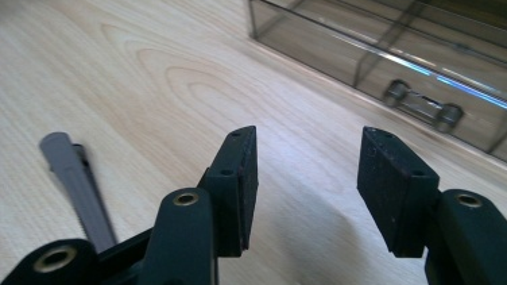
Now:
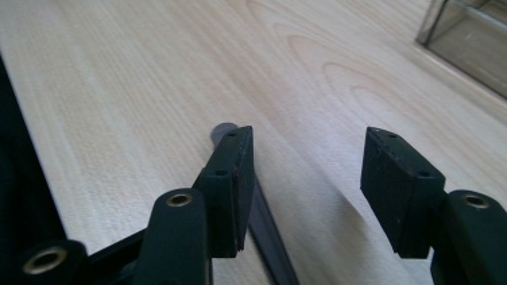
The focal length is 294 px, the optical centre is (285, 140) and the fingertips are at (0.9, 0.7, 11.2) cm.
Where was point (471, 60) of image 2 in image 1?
[292, 45]
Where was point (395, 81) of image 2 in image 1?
[228, 73]
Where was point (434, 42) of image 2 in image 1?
[263, 36]
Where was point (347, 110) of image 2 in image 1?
[182, 104]
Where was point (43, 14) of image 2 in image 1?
out of view
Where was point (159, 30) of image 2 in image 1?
[12, 64]
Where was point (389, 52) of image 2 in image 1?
[226, 49]
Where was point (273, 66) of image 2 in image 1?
[120, 79]
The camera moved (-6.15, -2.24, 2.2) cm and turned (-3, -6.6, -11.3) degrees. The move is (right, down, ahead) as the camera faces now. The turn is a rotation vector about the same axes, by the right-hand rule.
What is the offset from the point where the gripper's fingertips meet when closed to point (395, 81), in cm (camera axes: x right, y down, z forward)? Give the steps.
Match in image 1: (228, 73)
Lens distortion: small
Without the rotation = (228, 73) rotated by (3, 6.6, 11.3) degrees = (277, 51)
Parallax in x = 277 - 395 = -118 px
Pixels from centre = 277 - 285 = -8 px
Depth = (focal length * move right - pixels from centre * move ahead) / parallax = (294 * (-6.15) - (-8) * 2.2) / (-118) = (-1808.1 - (-17.6)) / (-118) = -1790.5 / (-118) = 15.2 cm
Right of the camera = (x - centre x) * depth / focal length = (395 - 285) * 15.2 / 294 = 5.7 cm
Down from the camera = (y - centre y) * depth / focal length = (81 - 140) * 15.2 / 294 = -3.1 cm
From the fingertips = (right, down, depth) - fingertips = (5.7, -3.1, 15.2) - (0.9, 0.7, 11.2) = (4.8, -3.8, 4.0) cm
If I closed now, would that point be between the fingertips? no
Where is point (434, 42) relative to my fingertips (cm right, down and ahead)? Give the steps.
Match in image 1: (263, 36)
Lens distortion: small
Without the rotation = (263, 36) rotated by (3, 6.6, 11.3) degrees = (319, 19)
Parallax in x = 319 - 434 = -115 px
Pixels from centre = 319 - 285 = 34 px
Depth = (focal length * move right - pixels from centre * move ahead) / parallax = (294 * (-6.15) - 34 * 2.2) / (-115) = (-1808.1 - 74.8) / (-115) = -1882.9 / (-115) = 16.4 cm
Right of the camera: about 8.5 cm
Down from the camera: about -5.5 cm
From the fingertips = (right, down, depth) - fingertips = (8.5, -5.5, 16.4) - (0.9, 0.7, 11.2) = (7.6, -6.2, 5.2) cm
If I closed now, would that point be between the fingertips? no
